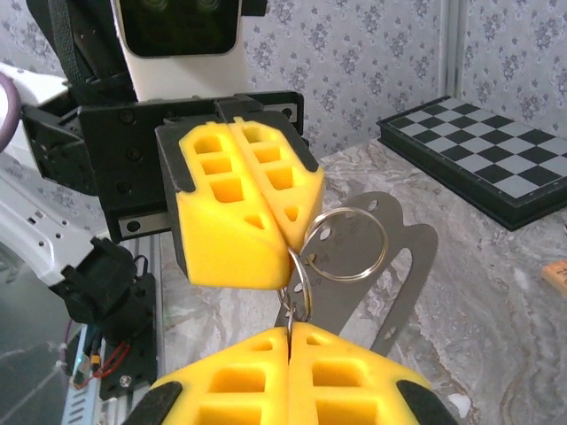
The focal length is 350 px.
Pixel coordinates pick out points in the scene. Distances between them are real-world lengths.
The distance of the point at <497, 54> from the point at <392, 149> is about 10.7 inches.
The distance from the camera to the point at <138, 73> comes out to 5.6 inches.
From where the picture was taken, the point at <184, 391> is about 2.4 inches away.
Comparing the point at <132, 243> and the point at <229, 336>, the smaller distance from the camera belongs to the point at <229, 336>.
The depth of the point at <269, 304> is 18.9 inches.
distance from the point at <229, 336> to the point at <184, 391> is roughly 16.4 inches
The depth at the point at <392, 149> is 28.0 inches.
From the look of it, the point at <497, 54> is 26.7 inches from the camera.
